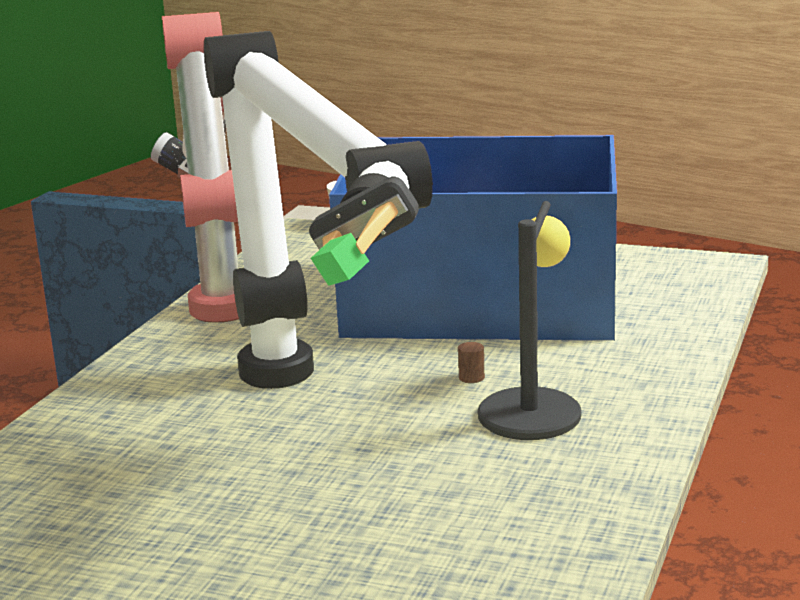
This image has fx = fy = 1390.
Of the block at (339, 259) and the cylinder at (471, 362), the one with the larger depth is the cylinder.
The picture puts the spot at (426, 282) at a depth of 1.99 meters.
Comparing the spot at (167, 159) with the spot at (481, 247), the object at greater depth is the spot at (167, 159).
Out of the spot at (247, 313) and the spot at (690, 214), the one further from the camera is the spot at (690, 214).
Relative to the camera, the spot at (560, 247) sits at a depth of 1.80 meters.
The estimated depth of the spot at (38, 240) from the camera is 3.69 meters.
